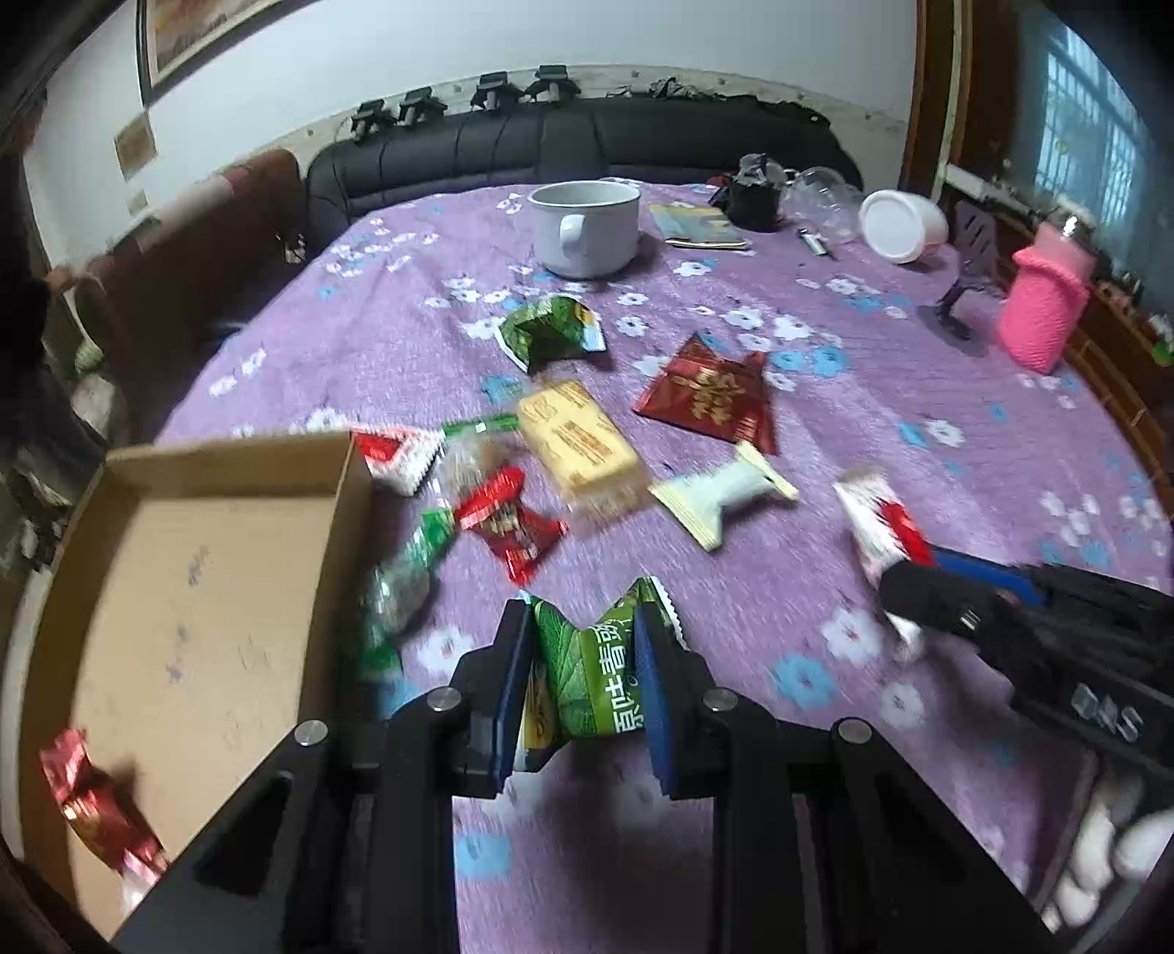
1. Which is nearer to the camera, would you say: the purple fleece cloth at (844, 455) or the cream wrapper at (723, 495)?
the cream wrapper
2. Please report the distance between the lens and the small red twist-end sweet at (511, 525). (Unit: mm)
162 millimeters
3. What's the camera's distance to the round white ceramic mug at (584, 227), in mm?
268 millimeters
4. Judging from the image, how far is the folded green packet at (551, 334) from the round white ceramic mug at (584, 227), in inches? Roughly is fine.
4 inches
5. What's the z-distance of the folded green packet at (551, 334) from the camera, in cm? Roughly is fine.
23 centimeters
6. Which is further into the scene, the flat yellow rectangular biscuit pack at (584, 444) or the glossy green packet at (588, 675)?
the flat yellow rectangular biscuit pack
